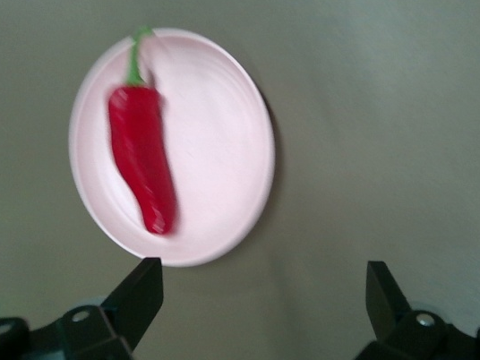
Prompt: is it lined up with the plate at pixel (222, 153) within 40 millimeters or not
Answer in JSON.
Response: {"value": false}

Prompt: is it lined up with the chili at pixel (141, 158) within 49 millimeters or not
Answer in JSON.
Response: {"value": false}

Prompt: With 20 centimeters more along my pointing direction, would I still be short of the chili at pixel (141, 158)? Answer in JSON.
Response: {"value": false}

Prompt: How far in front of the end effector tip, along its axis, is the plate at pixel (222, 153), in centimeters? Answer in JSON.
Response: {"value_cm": 14.2}

